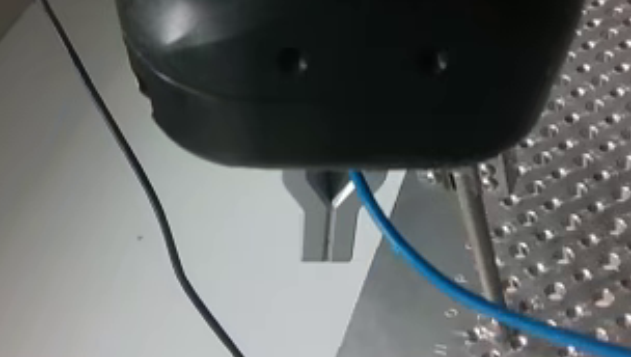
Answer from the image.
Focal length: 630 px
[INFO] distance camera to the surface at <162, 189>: 153 cm
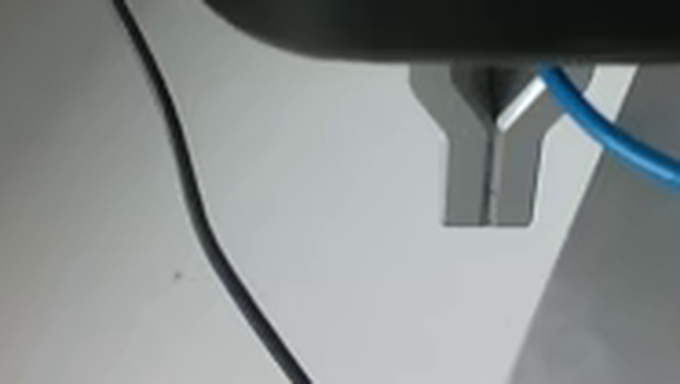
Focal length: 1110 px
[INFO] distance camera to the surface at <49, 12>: 218 cm
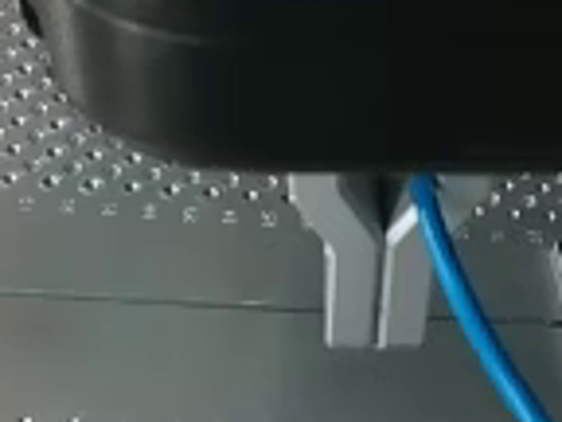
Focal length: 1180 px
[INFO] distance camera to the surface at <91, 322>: 54 cm
